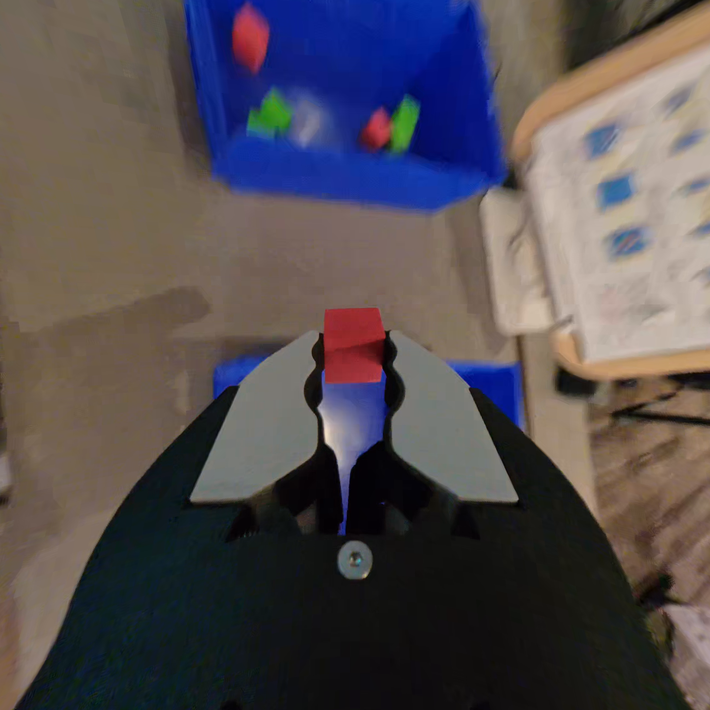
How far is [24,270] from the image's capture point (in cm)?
22.3

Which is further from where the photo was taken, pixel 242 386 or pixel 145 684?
pixel 242 386

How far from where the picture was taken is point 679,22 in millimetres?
285

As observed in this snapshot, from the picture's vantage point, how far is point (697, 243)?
0.983 feet

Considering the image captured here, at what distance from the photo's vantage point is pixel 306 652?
41 mm

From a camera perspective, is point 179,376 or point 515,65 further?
point 515,65

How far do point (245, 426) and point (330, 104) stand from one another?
0.415 meters

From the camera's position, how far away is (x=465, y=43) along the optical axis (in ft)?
1.129

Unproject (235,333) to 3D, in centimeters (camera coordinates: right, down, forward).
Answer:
(-11.6, -2.1, 28.8)

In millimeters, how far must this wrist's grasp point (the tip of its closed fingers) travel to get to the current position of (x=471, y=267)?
366

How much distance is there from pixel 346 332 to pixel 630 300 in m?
0.375

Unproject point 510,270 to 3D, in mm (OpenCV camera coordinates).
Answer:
(249, -136, 477)

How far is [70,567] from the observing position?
22.5 cm

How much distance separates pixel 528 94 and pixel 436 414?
0.729 m

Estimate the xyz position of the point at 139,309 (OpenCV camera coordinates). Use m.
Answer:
(-0.184, -0.039, 0.254)

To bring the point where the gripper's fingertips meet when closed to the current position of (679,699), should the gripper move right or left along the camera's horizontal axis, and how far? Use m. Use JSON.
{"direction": "right", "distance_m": 0.044}

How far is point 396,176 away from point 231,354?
23.6 cm

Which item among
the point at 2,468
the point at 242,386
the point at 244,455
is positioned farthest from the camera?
the point at 2,468

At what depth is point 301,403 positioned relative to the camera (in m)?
0.087

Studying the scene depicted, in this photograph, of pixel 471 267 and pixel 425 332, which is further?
pixel 471 267

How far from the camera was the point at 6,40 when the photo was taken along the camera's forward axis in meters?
0.227

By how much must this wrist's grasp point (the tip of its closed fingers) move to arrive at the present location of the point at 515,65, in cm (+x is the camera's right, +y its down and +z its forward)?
(28.5, -50.6, 38.4)

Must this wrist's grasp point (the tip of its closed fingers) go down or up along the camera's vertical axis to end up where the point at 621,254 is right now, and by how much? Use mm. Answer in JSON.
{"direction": "up", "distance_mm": 103}

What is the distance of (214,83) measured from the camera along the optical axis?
24.4 centimetres

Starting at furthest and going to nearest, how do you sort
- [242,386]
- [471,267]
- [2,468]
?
1. [471,267]
2. [2,468]
3. [242,386]

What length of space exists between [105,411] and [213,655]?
27.0 cm

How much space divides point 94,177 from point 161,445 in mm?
229
